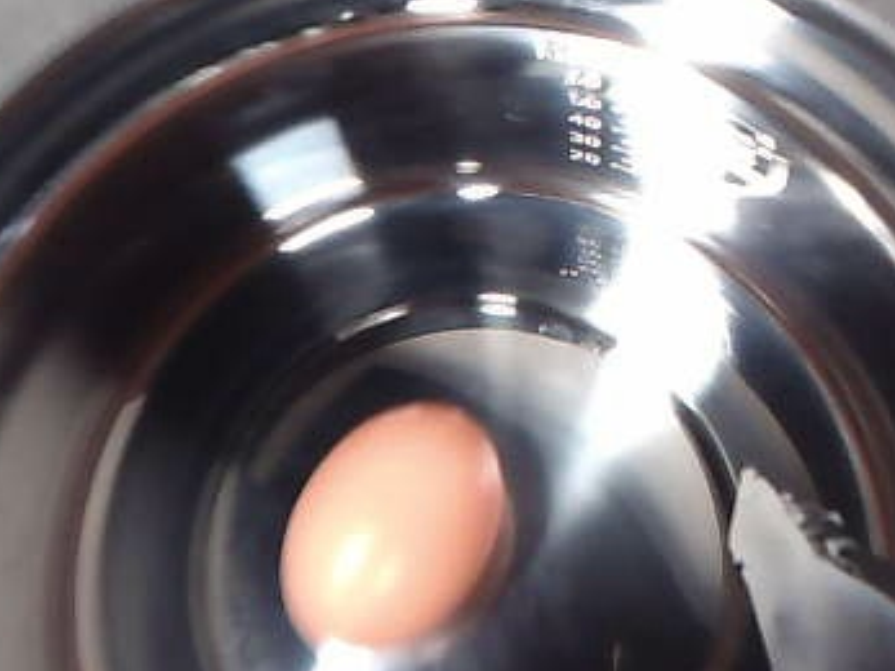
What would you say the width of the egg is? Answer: Looks like 50 mm.
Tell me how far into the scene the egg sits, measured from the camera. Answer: Estimated at 245 mm.
